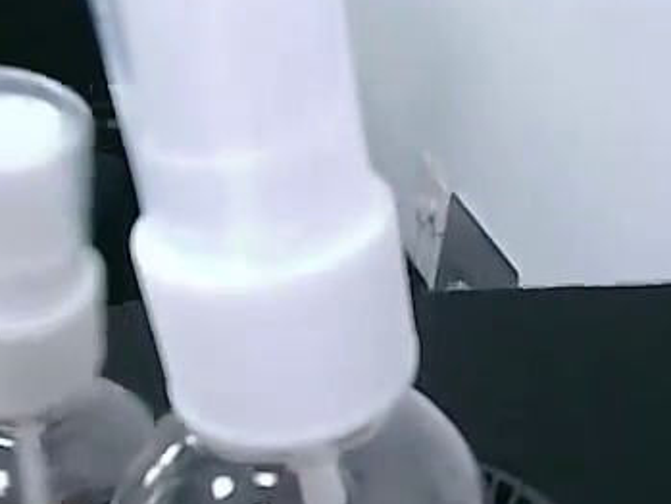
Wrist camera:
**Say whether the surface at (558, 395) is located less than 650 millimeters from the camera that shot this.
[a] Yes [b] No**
a

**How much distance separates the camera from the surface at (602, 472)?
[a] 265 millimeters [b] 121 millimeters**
a

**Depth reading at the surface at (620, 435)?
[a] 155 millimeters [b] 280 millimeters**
b

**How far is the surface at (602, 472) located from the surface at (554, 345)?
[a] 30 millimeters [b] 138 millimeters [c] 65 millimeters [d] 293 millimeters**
c

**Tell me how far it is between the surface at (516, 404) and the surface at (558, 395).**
16 millimeters.

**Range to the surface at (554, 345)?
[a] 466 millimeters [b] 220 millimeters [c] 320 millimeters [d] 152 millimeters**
c

